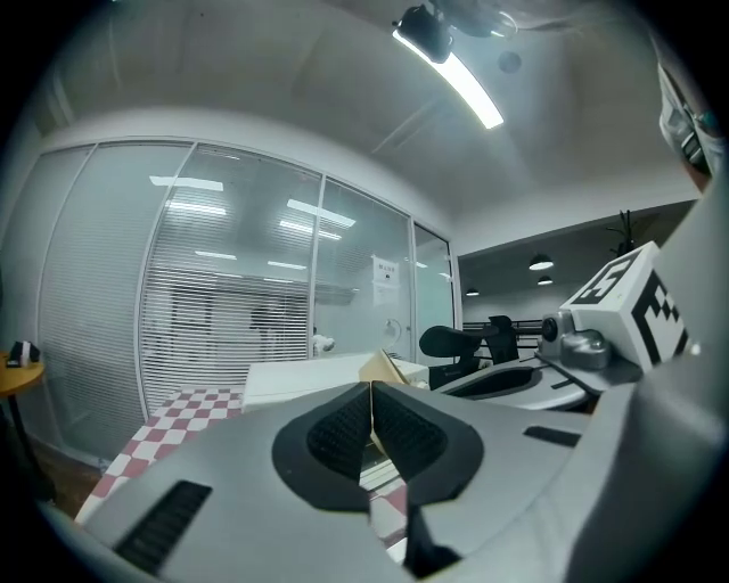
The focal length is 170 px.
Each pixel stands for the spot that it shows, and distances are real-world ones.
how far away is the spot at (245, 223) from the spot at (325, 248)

0.57 metres

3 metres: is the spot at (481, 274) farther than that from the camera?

Yes

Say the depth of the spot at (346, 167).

1.44 metres

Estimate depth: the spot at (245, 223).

0.93 metres

